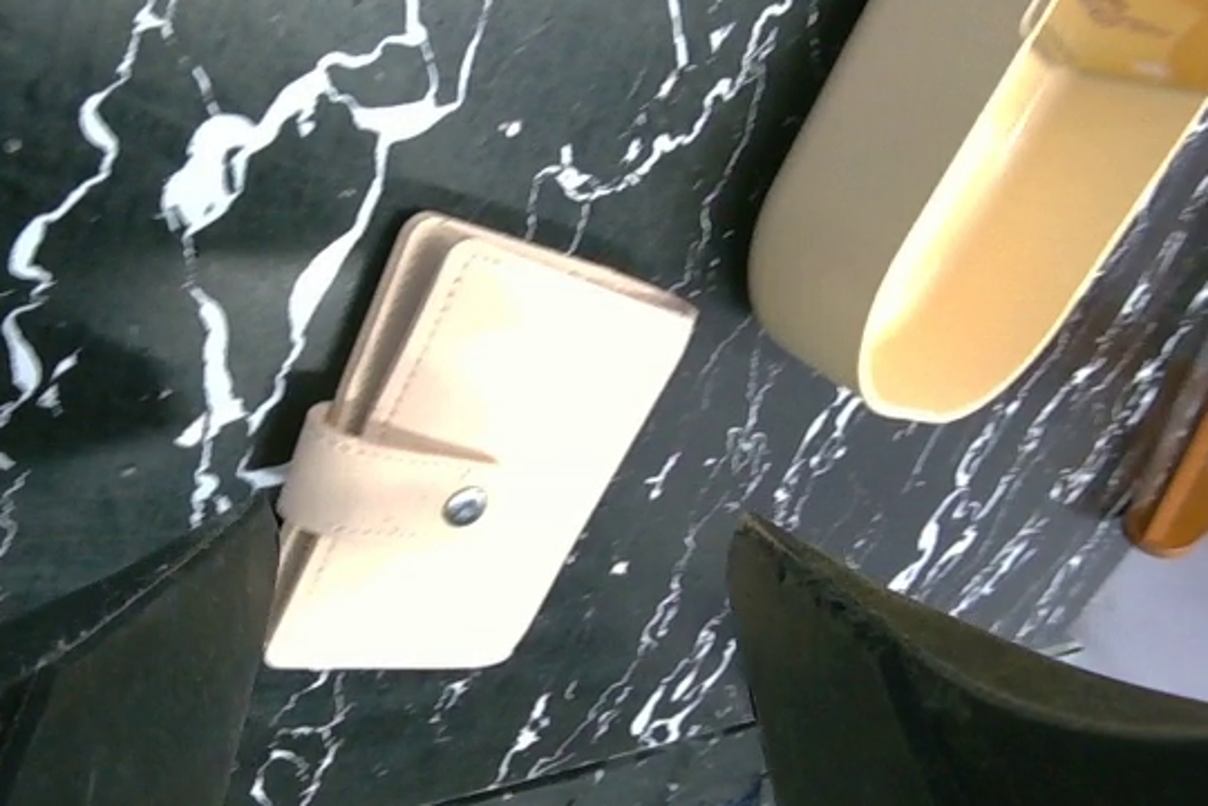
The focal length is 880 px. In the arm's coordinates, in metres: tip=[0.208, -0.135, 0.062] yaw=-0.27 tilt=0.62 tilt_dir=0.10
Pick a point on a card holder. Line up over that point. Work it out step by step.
Card holder: pixel (511, 366)
Spot straight below the gripper: (409, 423)
Gap right in the image ≈ 0.022 m
Gap up in the image ≈ 0.005 m
Image right, in the arm's axes = (cos(yaw), sin(yaw)) = (cos(-0.27), sin(-0.27)) = (0.964, -0.267)
Image up, in the arm's axes = (-sin(yaw), cos(yaw)) = (0.267, 0.964)
Move = gap right × image right + gap up × image up = 0.022 × (0.964, -0.267) + 0.005 × (0.267, 0.964) = (0.023, -0.001) m
Target = tip + move = (0.208, -0.135) + (0.023, -0.001) = (0.231, -0.136) m
Length of the move = √(0.023² + (-0.001)²) = 0.023 m
Lined up before moving (within 0.02 m)? 0.023 ≥ 0.02, so no
